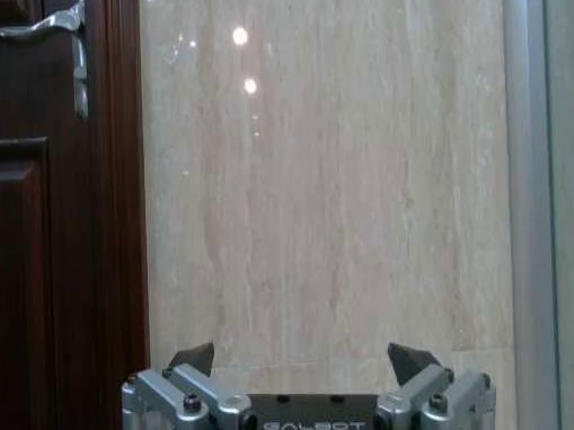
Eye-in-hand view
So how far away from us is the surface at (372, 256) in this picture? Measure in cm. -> 51.2 cm
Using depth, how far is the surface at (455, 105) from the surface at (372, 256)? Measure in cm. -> 20.3 cm
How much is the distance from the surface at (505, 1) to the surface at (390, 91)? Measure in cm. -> 19.5 cm
